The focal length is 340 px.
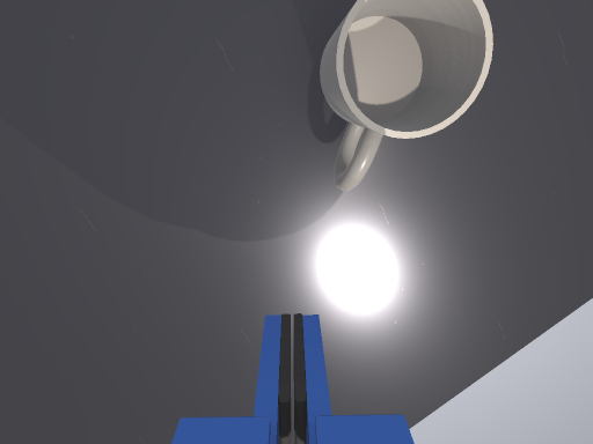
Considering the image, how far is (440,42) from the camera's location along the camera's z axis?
0.608ft

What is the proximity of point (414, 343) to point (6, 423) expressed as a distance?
37.1cm

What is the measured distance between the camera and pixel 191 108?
0.740 feet

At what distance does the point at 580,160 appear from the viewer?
244mm

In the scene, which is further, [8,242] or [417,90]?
[8,242]

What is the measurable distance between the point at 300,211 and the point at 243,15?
129 mm

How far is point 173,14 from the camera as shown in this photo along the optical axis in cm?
20.7

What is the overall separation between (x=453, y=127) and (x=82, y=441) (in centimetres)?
41.6

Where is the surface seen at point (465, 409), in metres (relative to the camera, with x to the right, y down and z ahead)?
(0.683, 0.763, 1.396)

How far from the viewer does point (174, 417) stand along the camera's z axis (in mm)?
315

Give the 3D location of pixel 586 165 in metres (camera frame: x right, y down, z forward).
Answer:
(0.207, -0.040, 0.246)

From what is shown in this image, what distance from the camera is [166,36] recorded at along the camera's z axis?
21.1 cm

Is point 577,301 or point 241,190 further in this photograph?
point 577,301

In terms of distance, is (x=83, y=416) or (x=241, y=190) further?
(x=83, y=416)

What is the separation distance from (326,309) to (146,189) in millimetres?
165

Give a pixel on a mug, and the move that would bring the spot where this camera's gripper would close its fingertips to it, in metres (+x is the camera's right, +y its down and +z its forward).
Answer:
(402, 73), offset (0.068, -0.122, 0.132)

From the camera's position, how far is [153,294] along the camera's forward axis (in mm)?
271

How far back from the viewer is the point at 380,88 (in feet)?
0.724
